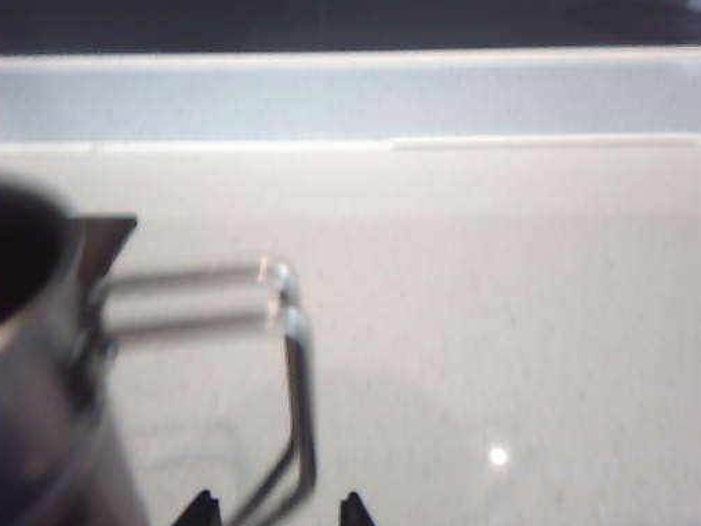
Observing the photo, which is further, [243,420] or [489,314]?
[489,314]

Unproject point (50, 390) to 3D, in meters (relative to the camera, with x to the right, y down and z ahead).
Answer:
(-0.037, 0.016, 0.077)

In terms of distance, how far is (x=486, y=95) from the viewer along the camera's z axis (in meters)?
0.39

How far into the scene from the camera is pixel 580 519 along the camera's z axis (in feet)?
0.55

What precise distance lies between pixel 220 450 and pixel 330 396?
0.132 feet

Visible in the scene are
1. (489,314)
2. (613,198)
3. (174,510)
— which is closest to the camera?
(174,510)

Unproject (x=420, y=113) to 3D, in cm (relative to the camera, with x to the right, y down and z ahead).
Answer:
(4.3, -9.3, 39.2)

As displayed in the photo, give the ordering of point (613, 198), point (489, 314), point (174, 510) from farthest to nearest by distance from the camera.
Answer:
point (613, 198)
point (489, 314)
point (174, 510)

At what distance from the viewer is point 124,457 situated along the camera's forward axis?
0.18 meters

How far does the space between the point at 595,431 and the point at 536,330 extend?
5.1 cm

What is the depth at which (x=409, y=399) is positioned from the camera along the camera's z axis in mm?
206

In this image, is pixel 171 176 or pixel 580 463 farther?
pixel 171 176

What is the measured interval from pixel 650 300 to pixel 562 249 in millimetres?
48

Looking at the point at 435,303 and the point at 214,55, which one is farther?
the point at 214,55

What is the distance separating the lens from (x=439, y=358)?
22.5cm

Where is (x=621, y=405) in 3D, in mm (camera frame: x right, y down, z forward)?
(88, 46, 204)

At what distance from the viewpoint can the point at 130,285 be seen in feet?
0.86

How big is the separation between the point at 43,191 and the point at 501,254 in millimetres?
250

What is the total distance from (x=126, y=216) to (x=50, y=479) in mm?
260

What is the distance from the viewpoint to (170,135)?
1.317 feet

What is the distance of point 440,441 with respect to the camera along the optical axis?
19.1 centimetres

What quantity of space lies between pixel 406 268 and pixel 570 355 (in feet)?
0.27

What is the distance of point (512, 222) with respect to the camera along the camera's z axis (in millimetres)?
316
